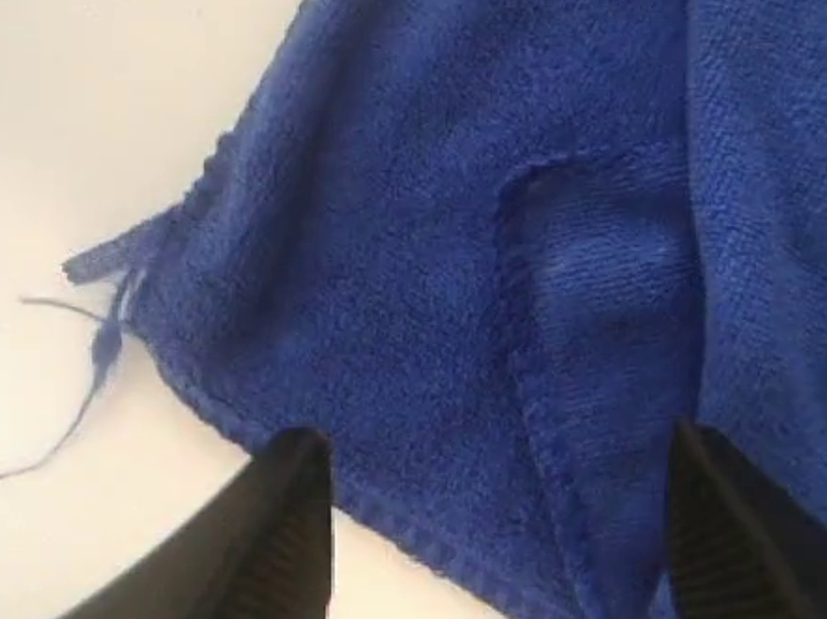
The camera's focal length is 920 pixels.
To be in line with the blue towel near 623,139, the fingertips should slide 23 mm to the right.
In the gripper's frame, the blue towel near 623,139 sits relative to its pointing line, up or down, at 33 mm up.
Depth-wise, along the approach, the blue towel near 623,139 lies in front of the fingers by 58 mm.
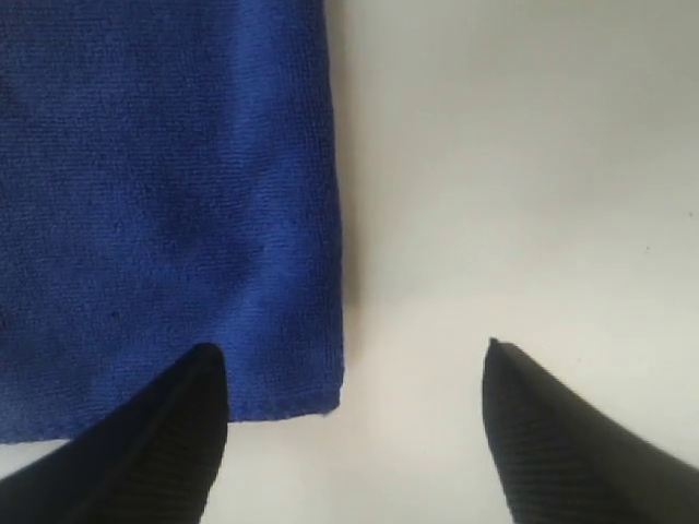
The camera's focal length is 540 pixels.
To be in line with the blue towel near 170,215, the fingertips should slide 48 mm to the left.
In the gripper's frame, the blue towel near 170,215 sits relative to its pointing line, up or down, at 28 mm up.
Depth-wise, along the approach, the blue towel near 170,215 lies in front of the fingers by 33 mm.
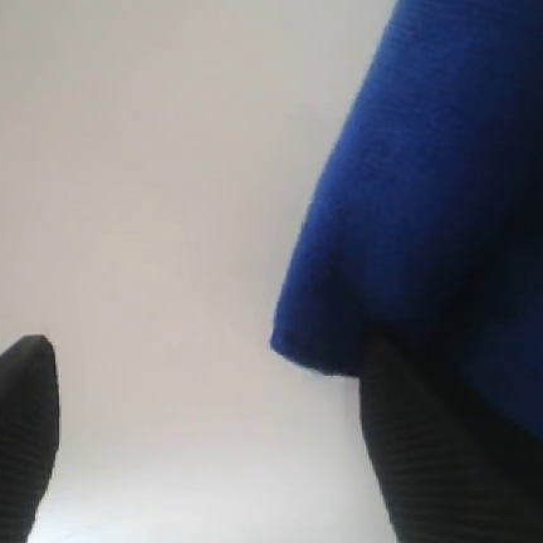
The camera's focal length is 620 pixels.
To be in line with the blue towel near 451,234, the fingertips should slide 43 mm to the right.
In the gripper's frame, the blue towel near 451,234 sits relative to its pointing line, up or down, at 29 mm up.
